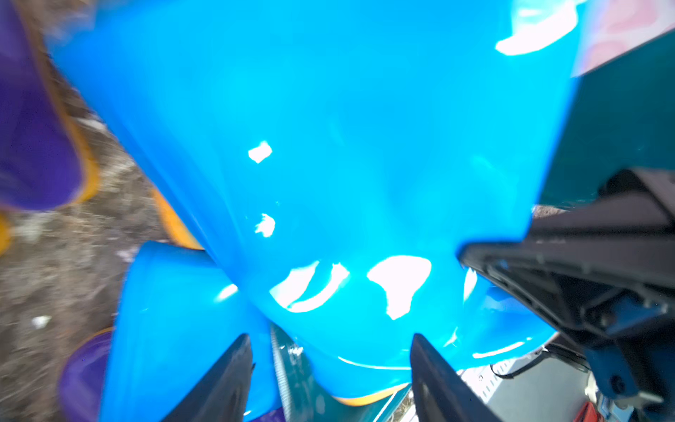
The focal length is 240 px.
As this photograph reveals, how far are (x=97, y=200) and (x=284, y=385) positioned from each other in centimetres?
25.0

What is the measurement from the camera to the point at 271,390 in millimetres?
219

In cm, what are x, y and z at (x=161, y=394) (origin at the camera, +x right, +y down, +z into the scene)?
(-14.1, 13.8, 18.5)

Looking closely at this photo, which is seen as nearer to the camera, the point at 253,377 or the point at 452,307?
the point at 452,307

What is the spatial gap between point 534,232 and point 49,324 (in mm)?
395

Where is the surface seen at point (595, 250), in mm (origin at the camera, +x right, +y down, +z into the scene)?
(114, 16, 108)

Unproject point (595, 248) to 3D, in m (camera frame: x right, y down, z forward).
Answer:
(0.115, 0.016, 0.109)

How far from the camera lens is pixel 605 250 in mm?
107

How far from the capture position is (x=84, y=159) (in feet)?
0.68

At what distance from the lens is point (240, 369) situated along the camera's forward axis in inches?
3.12

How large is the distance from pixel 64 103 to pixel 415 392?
0.35 metres

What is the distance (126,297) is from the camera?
0.18 metres

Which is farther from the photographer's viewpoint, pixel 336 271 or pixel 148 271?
pixel 148 271

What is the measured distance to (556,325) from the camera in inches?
5.21

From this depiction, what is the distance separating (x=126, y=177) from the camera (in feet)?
0.78

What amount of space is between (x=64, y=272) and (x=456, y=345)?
35.1 centimetres

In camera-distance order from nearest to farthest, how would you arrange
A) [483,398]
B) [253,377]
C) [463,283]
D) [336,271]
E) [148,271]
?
[336,271] → [463,283] → [148,271] → [253,377] → [483,398]

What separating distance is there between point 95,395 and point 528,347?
0.35 m

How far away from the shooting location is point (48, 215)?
214 mm

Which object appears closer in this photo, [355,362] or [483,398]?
[355,362]

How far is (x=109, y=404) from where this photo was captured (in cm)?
16.9

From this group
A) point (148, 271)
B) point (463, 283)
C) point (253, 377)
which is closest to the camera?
point (463, 283)

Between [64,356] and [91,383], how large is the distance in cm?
6.0
